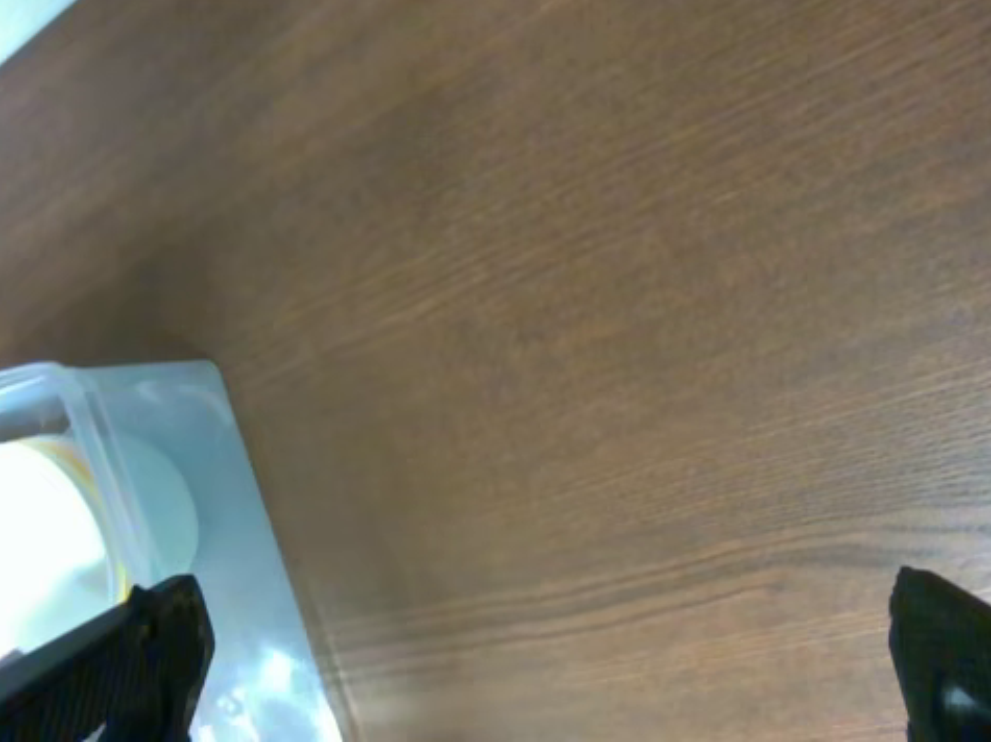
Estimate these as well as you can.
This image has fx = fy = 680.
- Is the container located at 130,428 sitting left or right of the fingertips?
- left
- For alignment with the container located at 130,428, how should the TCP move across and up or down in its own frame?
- 7.6 inches to the left and 3.5 inches down
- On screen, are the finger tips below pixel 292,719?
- no
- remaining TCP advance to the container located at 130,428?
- roughly 8.1 inches
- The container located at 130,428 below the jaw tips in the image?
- no
